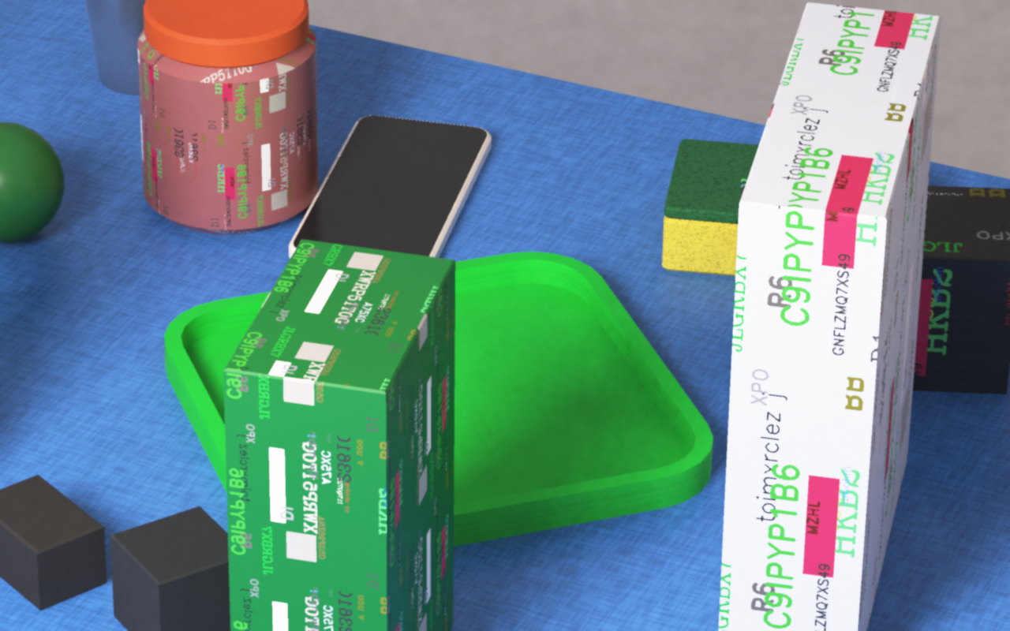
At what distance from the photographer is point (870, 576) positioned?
158.3 centimetres

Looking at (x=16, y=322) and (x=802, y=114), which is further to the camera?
(x=16, y=322)

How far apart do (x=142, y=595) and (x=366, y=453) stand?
0.167 metres

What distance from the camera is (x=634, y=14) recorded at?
3.651 metres

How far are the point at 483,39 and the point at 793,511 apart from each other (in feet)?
6.913

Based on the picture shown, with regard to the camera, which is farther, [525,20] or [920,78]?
[525,20]

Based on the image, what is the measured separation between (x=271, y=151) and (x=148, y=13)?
85 mm

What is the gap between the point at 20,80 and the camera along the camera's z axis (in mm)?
2003

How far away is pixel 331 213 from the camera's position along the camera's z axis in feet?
6.142

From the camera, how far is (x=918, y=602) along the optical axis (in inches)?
63.63

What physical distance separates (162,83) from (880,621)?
17.75 inches

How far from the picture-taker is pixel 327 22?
3.630 metres

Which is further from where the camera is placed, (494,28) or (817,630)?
(494,28)

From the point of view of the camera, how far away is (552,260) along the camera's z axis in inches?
71.71

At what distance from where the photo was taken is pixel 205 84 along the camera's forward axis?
182.3cm

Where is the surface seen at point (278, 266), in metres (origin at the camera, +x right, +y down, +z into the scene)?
(-0.106, -0.023, 1.845)

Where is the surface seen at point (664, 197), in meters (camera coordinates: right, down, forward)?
(0.077, -0.057, 1.906)
